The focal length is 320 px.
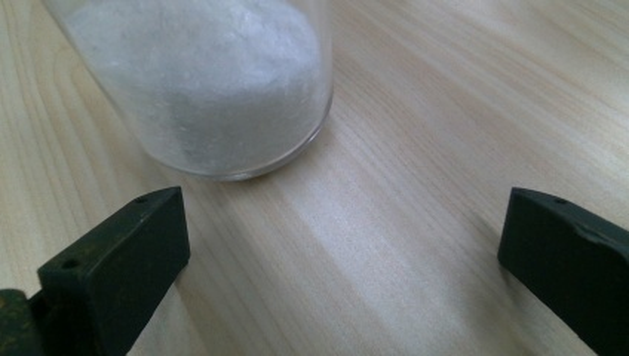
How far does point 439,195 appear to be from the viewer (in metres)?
0.15

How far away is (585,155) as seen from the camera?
0.530 feet

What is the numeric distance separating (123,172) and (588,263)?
0.18m

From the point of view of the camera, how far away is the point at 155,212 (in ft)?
0.27

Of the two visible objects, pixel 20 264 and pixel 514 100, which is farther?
pixel 514 100

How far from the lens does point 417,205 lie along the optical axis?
15.0 cm

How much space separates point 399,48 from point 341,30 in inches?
1.52

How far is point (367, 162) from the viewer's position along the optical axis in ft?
0.53

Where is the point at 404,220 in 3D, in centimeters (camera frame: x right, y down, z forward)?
(4.2, 1.9, 14.7)

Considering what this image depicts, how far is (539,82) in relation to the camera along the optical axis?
18.5 cm

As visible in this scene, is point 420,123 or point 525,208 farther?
point 420,123

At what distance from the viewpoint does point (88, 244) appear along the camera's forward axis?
0.07m

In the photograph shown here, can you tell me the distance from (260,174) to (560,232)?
0.351 ft

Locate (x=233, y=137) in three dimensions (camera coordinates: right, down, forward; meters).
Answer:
(-0.030, -0.016, 0.122)

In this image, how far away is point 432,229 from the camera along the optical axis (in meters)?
0.14

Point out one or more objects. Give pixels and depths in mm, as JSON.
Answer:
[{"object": "white jar", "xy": [206, 82], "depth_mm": 102}]

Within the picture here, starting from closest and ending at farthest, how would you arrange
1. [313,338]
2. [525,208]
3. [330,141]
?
[525,208]
[313,338]
[330,141]

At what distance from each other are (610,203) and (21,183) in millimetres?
281
